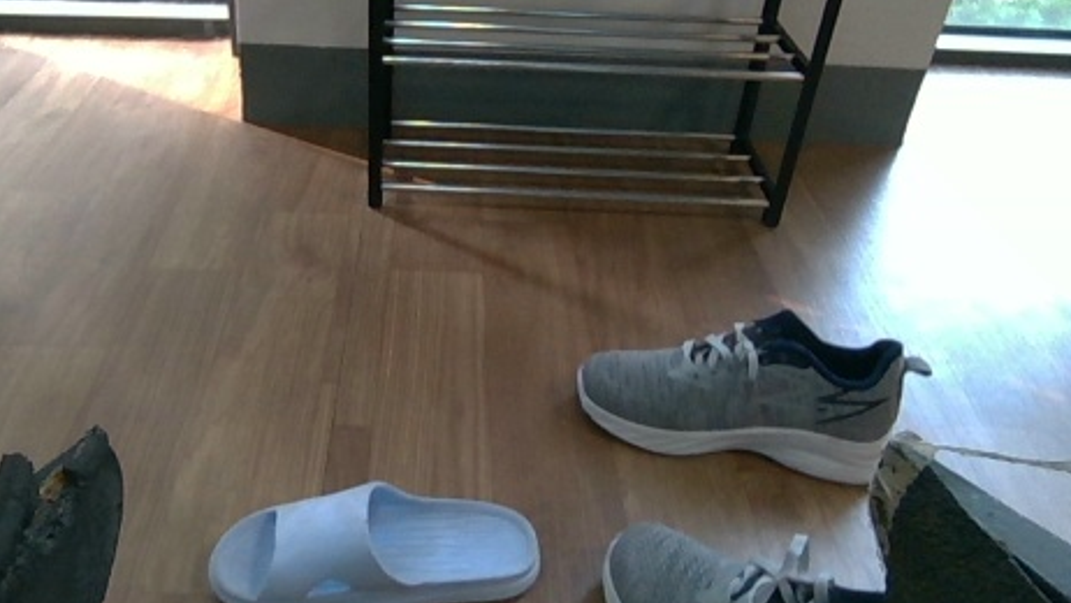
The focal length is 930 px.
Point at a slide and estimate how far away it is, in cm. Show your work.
Location: (372, 548)
Endpoints: (210, 568), (534, 530)
Size in the image = sqrt((534 - 210)**2 + (568 - 530)**2) = 326 px
Real size ~ 23.6 cm
Depth = focal length * real size / size in the image = 930 * 23.6 / 326 = 67.3 cm
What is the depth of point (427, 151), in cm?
125.5
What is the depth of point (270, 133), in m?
1.304
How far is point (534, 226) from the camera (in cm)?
109.0
